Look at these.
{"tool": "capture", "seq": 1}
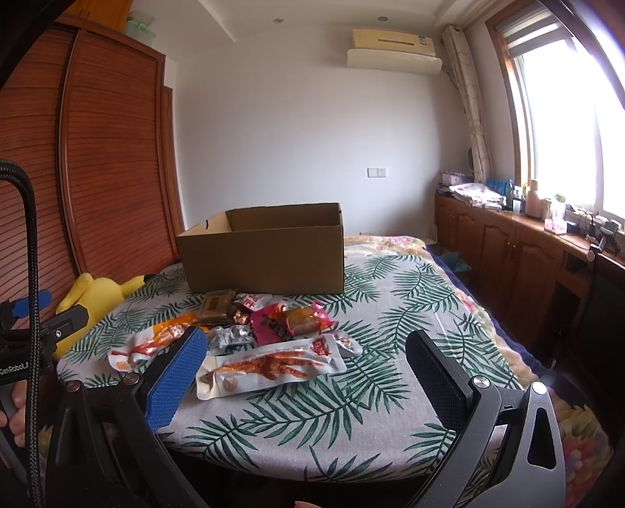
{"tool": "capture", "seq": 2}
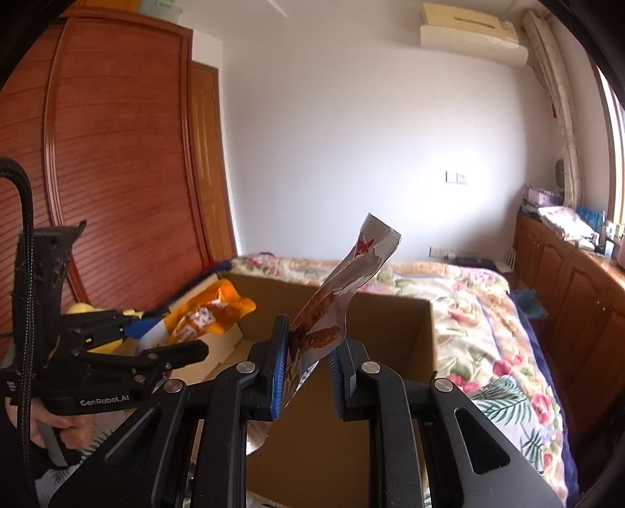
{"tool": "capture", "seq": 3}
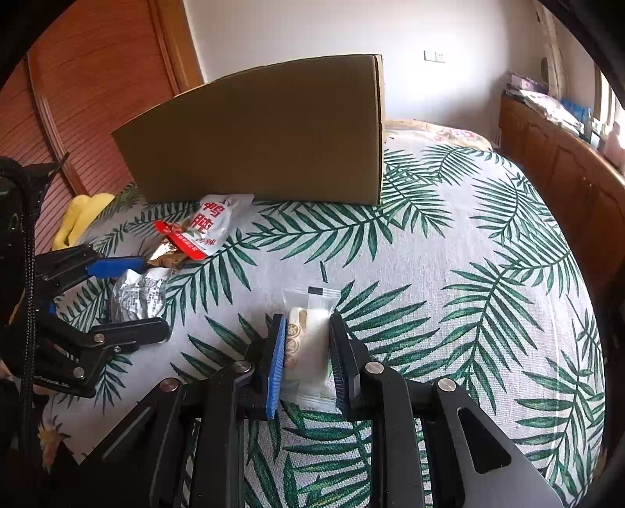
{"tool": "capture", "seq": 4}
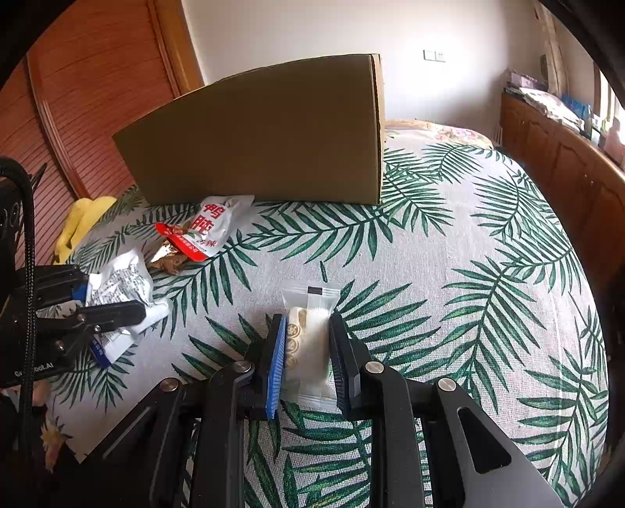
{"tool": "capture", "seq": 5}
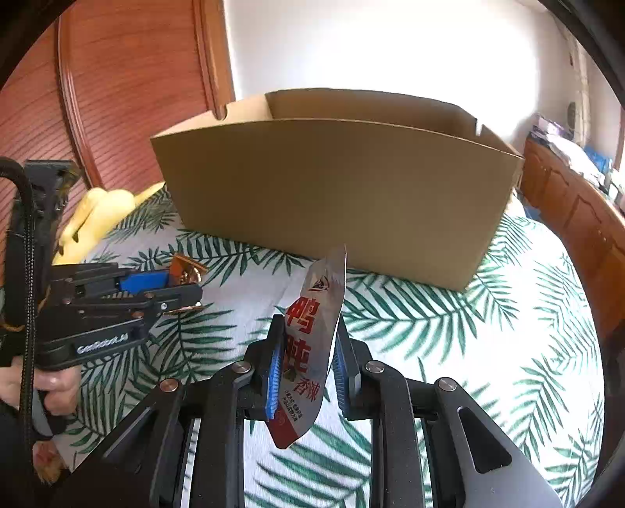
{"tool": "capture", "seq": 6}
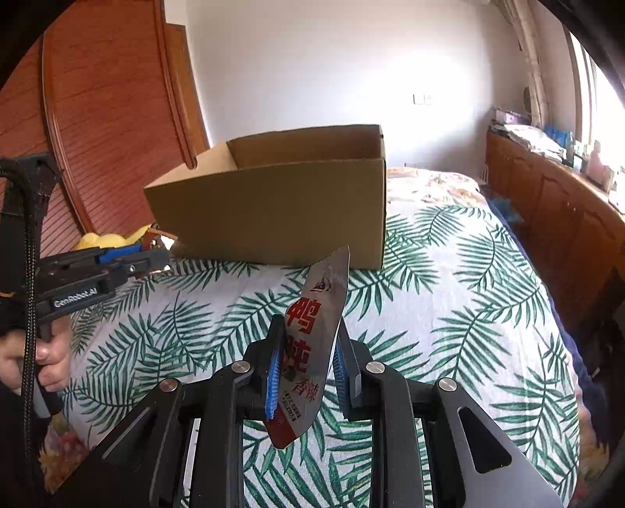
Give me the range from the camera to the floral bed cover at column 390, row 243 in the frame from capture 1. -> 139.1 cm.
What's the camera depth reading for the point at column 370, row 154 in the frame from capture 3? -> About 15.8 cm from the camera.
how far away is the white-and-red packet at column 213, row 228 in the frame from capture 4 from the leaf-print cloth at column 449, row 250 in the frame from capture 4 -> Approximately 19.1 cm.
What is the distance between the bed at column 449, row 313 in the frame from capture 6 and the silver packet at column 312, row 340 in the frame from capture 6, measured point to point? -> That's roughly 16.4 cm.
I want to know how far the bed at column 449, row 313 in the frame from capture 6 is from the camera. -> Looks like 19.2 cm.
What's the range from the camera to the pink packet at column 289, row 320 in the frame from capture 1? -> 30.1 cm or so.
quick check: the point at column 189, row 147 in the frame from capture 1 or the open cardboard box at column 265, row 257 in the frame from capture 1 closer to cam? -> The open cardboard box at column 265, row 257 in the frame from capture 1 is the nearer one.
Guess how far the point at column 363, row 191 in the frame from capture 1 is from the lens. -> Its depth is about 209.2 cm.
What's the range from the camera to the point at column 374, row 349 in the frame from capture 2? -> Roughly 29.1 cm from the viewpoint.
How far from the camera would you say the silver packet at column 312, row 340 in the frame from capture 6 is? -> The silver packet at column 312, row 340 in the frame from capture 6 sits about 9.4 cm away.
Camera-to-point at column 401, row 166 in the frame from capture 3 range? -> Close to 23.6 cm.
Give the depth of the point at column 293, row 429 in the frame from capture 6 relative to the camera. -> 8.2 cm from the camera.
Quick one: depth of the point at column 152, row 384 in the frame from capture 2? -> The point at column 152, row 384 in the frame from capture 2 sits about 10.6 cm away.
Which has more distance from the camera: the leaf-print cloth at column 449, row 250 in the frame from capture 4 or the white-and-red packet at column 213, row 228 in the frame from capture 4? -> The white-and-red packet lies farther out.
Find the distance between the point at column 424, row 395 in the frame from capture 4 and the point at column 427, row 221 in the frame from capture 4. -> Around 14.0 cm, point to point.
